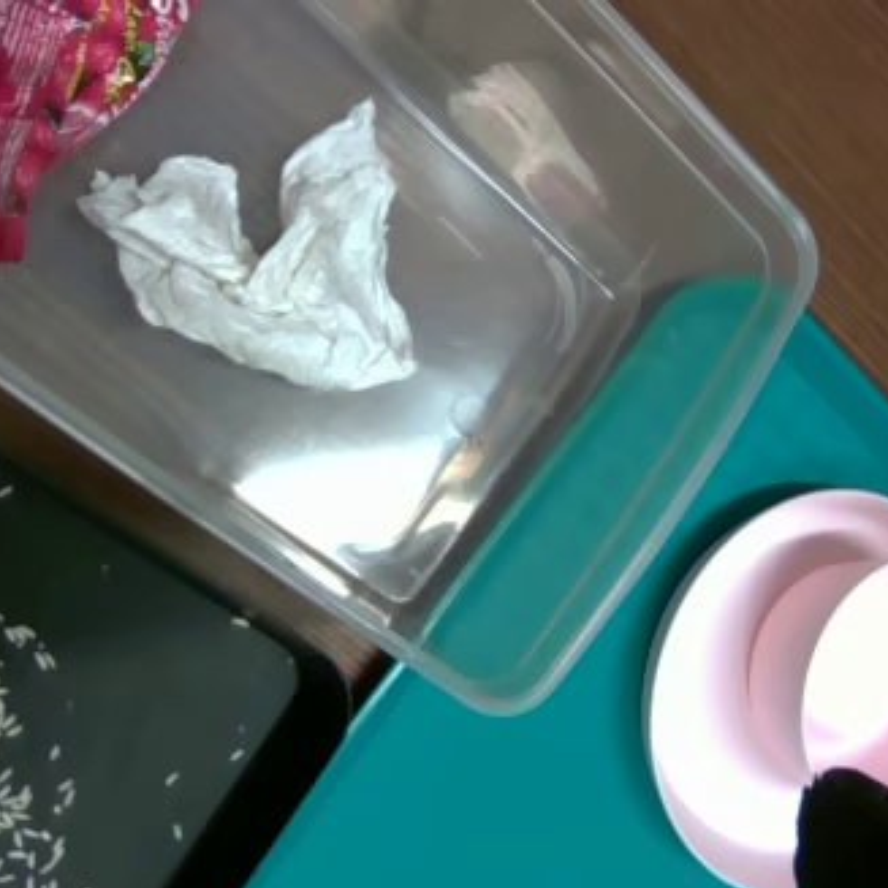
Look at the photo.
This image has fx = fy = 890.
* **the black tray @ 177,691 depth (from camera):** 32.9 centimeters.
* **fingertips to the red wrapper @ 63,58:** 26.9 centimeters.
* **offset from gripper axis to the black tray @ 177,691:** 7.7 centimeters to the left, 13.9 centimeters down.
